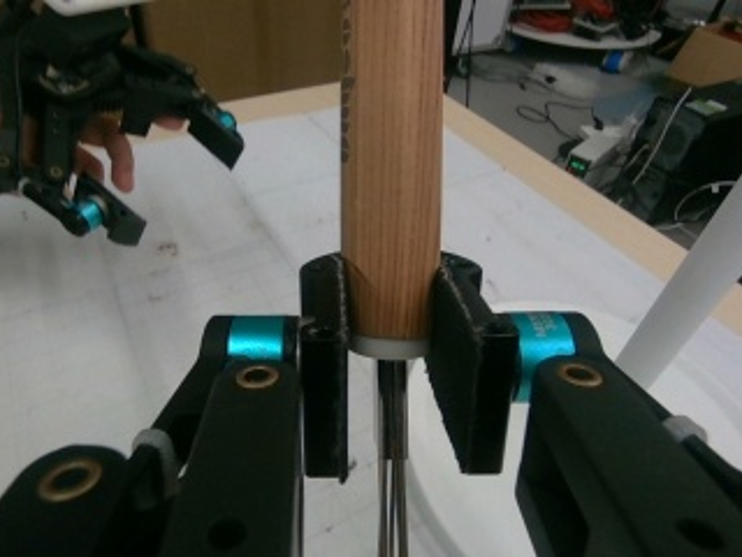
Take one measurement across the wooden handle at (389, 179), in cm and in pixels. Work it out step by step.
True span ≈ 1.8 cm
Opposite edges: (342, 179), (439, 179)
Apparent span = 439 - 342 = 97 px
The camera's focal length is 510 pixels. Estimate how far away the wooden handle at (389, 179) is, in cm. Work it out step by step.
Depth = focal length · true span / apparent span = 510 · 1.8 / 97 = 9.5 cm
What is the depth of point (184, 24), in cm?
169.8
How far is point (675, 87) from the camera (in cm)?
238.5
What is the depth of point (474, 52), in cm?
262.4
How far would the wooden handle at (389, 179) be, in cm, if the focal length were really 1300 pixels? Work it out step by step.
Depth = focal length · true span / apparent span = 1300 · 1.8 / 97 = 24.1 cm
